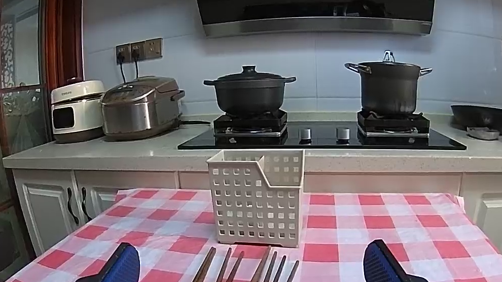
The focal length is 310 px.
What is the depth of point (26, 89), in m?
1.221
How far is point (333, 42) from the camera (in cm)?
117.2
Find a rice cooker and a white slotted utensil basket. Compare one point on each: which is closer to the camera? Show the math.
Rice cooker: at (76, 115), depth ≈ 107.7 cm
White slotted utensil basket: at (256, 188), depth ≈ 48.1 cm
Comparison: 48.1 < 107.7
Closer: white slotted utensil basket
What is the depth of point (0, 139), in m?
1.077
